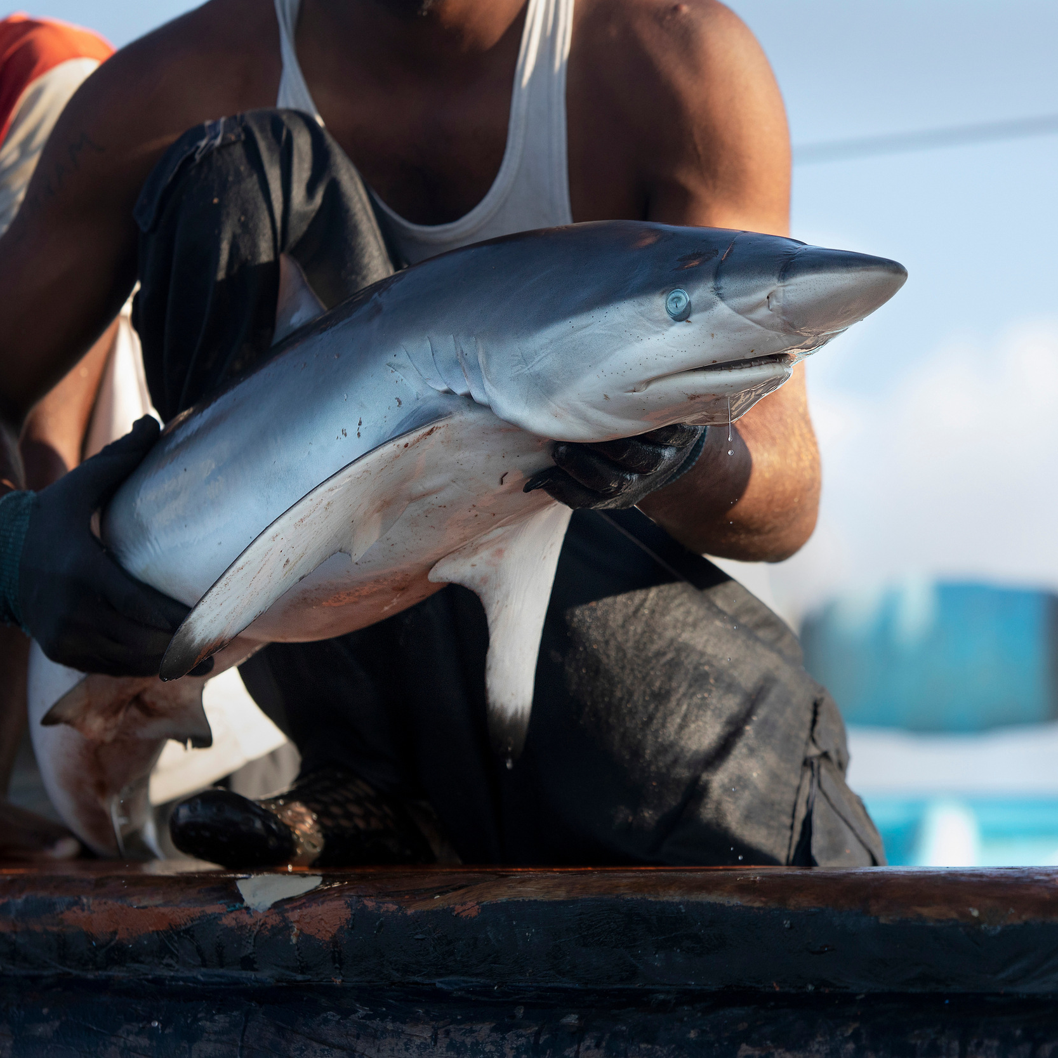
(1) Tell me the distance from the camera to the dark work trousers.
Solution: ~5.2 feet.
(2) i need the depth for the black rubber glove at (76, 571)
Solution: ~4.5 feet.
(3) Ranking point (27, 553) and point (634, 193) by distance from the camera, which comes out farther?
Solution: Point (634, 193).
